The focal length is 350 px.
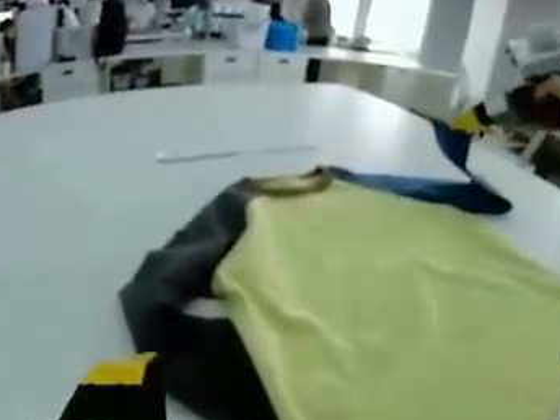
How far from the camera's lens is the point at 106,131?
649 mm

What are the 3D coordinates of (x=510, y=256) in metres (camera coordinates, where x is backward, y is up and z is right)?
(-0.342, -0.056, 0.271)

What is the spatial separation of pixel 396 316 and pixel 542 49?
1.214 ft

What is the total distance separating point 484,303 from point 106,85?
2.481 meters

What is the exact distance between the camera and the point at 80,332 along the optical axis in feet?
0.798

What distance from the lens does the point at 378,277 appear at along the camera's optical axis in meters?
0.309

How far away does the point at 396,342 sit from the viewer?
0.797 feet

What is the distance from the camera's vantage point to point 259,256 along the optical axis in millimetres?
311

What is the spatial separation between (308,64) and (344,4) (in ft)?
12.694

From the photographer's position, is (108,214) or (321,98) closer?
(108,214)

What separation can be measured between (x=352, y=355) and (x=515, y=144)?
2698 millimetres

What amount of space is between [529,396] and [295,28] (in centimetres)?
276.3

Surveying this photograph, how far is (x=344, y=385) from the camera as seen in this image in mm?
211

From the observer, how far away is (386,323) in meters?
0.260

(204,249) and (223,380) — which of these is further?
(204,249)

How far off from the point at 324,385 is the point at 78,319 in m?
0.213

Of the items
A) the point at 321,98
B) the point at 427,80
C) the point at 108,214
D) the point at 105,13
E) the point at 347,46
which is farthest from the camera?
the point at 347,46

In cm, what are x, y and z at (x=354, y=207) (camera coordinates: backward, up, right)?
(-42.0, 0.3, 9.1)

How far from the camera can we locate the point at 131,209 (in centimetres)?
40.3

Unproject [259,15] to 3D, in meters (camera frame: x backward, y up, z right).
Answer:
(-2.307, 1.439, -0.224)

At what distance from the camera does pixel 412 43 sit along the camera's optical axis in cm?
459.5

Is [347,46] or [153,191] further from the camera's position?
[347,46]

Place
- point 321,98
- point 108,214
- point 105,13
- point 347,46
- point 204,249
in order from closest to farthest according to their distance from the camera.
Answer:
point 204,249 < point 108,214 < point 321,98 < point 105,13 < point 347,46
